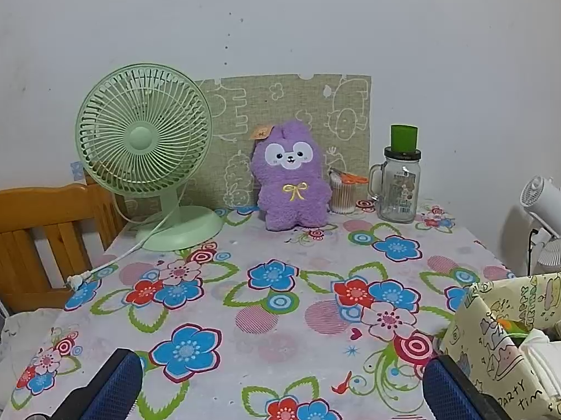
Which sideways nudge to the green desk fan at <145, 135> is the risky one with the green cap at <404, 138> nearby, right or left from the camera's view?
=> right
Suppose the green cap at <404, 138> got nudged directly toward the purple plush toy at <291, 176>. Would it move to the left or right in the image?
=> left
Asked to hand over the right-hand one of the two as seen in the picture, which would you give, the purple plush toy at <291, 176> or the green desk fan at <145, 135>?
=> the purple plush toy
